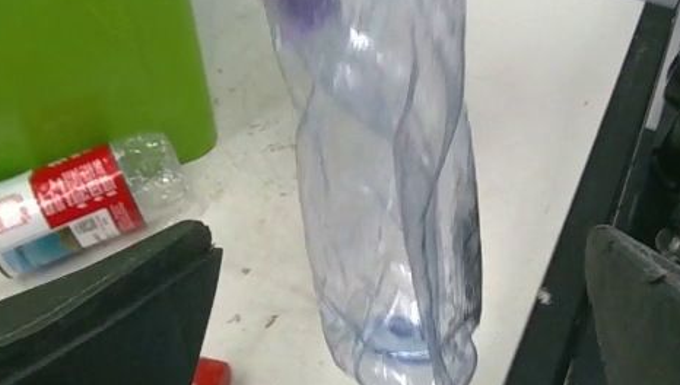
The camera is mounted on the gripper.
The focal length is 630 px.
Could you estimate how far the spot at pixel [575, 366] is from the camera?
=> About 405 millimeters.
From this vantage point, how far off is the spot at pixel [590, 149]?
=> About 523 millimeters.
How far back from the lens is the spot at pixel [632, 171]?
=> About 505 millimeters.
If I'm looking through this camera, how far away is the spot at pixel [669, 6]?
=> About 697 millimeters.
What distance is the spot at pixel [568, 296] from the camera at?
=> About 439 millimeters.
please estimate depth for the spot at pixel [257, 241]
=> About 478 millimeters.
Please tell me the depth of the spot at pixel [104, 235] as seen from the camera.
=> About 457 millimeters.
